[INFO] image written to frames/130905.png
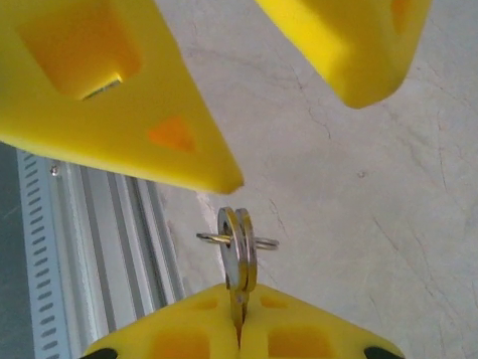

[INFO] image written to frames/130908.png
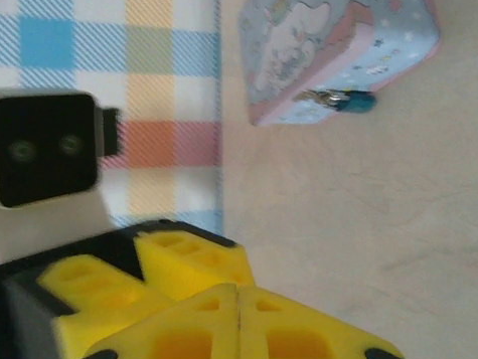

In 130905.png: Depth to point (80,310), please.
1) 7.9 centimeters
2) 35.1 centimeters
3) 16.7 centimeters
2
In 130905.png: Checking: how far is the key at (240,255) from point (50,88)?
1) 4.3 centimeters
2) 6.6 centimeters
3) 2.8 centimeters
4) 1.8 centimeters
1
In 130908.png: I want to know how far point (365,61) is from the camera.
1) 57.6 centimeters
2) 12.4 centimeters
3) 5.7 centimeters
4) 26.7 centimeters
4
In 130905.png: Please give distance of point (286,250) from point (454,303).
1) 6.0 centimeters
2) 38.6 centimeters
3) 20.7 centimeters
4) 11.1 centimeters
4
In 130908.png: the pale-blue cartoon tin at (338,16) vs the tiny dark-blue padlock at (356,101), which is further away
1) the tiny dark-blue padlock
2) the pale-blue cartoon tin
1
